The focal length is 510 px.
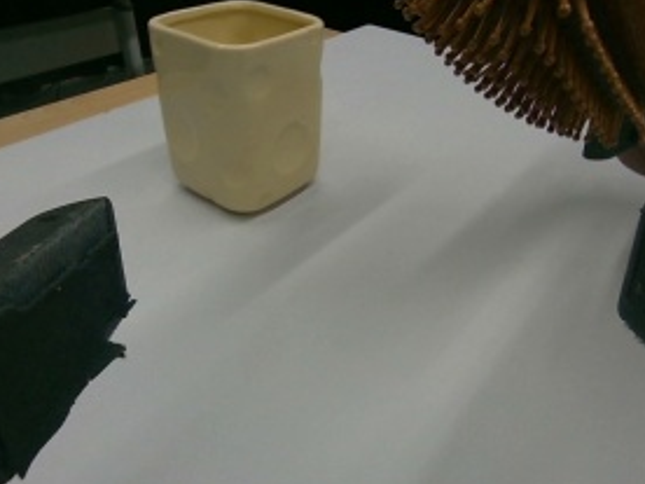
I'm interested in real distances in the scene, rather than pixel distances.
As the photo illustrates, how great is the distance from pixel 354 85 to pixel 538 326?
33.3cm

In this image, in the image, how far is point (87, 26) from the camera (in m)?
1.618

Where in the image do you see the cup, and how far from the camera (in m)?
(241, 101), 0.272 m

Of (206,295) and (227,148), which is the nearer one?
(206,295)

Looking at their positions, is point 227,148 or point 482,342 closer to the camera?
point 482,342

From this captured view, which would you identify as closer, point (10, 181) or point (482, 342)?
point (482, 342)

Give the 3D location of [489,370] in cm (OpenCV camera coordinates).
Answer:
(7.9, 6.0, 23.7)

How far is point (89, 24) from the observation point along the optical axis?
1.619 metres

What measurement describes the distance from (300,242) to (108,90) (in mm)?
343

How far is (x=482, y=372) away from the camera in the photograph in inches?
9.28

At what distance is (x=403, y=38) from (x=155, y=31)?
44.5 centimetres

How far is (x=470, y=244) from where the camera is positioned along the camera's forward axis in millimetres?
312

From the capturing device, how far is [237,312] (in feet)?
0.857

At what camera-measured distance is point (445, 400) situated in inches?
8.77

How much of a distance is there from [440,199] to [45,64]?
1.634m

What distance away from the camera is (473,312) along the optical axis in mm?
267

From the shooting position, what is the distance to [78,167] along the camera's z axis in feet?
1.222

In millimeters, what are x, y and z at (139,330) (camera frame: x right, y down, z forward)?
(-90, 43, 250)
